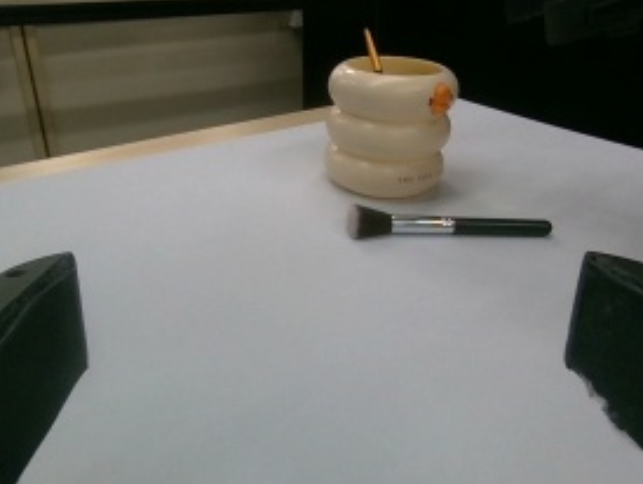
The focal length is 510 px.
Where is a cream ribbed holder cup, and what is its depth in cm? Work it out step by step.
Location: (390, 123)
Opposite edges: (326, 123), (448, 130)
Size in pixels = sqrt((448 - 326)^2 + (130 - 123)^2) = 122 px
True size: about 9.6 cm
Depth = focal length * true size / size in pixels = 510 * 9.6 / 122 = 40.1 cm
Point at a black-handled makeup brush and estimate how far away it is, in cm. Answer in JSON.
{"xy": [449, 224], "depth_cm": 36.6}
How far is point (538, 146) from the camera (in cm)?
54.2
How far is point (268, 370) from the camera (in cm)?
25.1
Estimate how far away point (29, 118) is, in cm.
145.7
